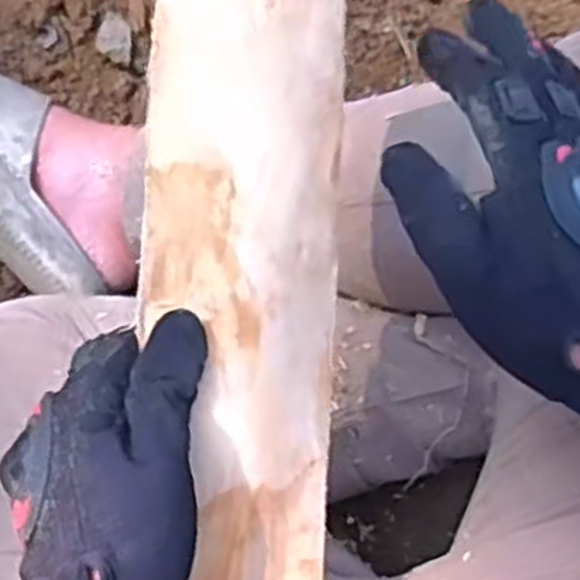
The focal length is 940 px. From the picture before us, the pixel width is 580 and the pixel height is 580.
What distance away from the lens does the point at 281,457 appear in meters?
0.422

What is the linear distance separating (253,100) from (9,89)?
1.210 feet

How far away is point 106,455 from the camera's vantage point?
1.194 feet

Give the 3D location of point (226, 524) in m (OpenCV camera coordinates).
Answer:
(-0.028, 0.103, 0.411)

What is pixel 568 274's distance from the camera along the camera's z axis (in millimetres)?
368

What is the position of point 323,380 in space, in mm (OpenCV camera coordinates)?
(15, 41, 429)

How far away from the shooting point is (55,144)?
717 millimetres

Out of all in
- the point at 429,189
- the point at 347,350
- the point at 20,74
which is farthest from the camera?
the point at 20,74

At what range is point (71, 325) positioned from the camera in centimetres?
62.3

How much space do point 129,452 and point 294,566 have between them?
11.1 centimetres

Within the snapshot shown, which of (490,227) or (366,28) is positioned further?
(366,28)

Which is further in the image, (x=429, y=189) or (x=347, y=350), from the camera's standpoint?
(x=347, y=350)

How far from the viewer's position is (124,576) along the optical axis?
0.355m

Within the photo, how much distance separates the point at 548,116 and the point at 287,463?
187 millimetres

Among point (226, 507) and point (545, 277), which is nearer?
point (545, 277)

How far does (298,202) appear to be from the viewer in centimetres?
41.7

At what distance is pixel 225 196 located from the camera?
40.6 cm

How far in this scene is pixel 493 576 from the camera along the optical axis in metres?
0.498

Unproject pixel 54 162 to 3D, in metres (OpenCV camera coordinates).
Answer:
(-0.177, -0.095, 0.713)

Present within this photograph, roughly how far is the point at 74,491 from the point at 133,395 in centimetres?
4.8

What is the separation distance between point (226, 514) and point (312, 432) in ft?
0.177

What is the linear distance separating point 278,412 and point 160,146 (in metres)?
0.128

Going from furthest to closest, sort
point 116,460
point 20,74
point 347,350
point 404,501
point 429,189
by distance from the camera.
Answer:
point 20,74 → point 404,501 → point 347,350 → point 429,189 → point 116,460
